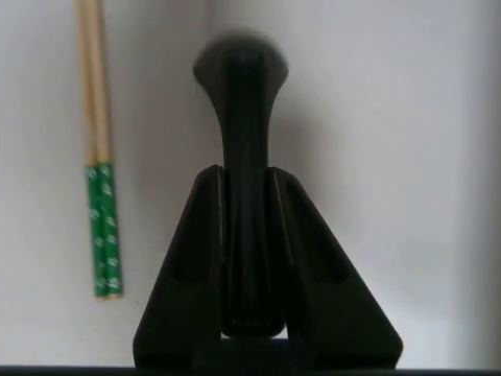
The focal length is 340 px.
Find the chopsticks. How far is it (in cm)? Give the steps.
Pixel: (97, 157)
Edge pixels: (86, 149), (112, 147)
Apparent size = sqrt((112 - 86)^2 + (149 - 147)^2) = 26 px
Real size ≈ 1.6 cm
Depth = focal length * real size / apparent size = 340 * 1.6 / 26 = 20.9 cm
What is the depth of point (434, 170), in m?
0.20
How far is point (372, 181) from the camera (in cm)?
19.8
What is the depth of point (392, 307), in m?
0.20
